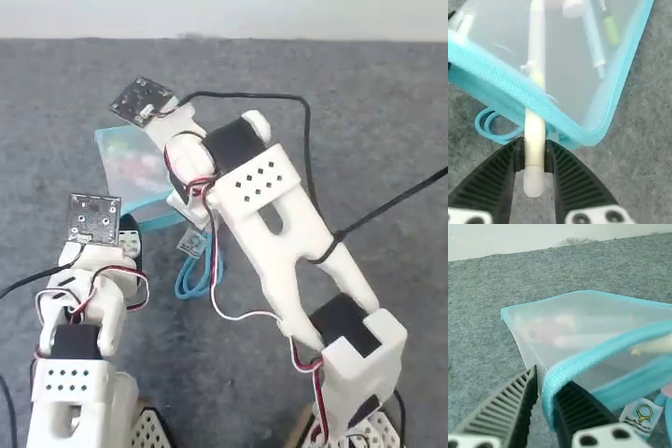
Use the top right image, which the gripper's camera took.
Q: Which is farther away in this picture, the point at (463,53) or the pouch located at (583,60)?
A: The pouch located at (583,60)
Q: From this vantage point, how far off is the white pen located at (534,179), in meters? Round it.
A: 0.13 m
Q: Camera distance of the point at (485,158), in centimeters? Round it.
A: 24 cm
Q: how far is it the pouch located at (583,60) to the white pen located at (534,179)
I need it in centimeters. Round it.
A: 15 cm
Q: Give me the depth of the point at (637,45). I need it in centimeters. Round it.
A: 24 cm
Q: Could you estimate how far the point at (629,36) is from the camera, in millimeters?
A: 235 mm
